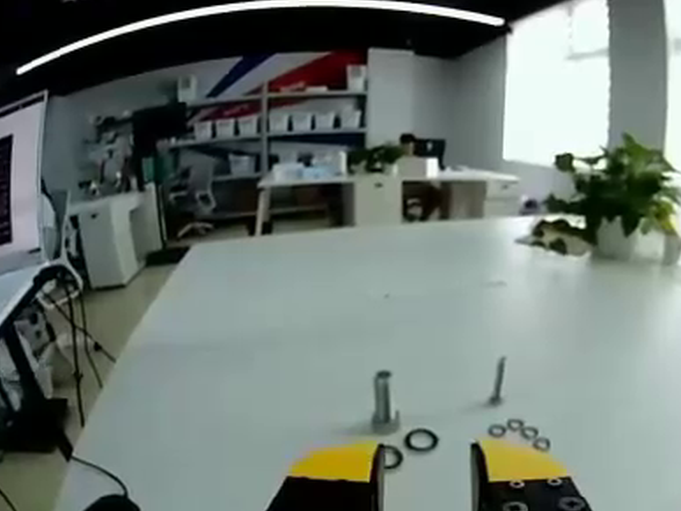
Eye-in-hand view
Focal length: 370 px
Could you figure out which of the surface at (581, 73) and the thick stud at (384, 399) is farther away?
A. the thick stud at (384, 399)
B. the surface at (581, 73)

B. the surface at (581, 73)

In this photo, does the surface at (340, 235) lie less than 600mm from the point the shot was taken from?
A. Yes
B. No

B. No

When you look at this photo, can you tell me which of the two, the surface at (528, 229) or the thinner threaded stud at (498, 379), is positioned farther away from the camera that took it?
A. the surface at (528, 229)
B. the thinner threaded stud at (498, 379)

A. the surface at (528, 229)

For this image, is the surface at (308, 90) less than 10000mm away from the camera?
A. Yes
B. No

A. Yes

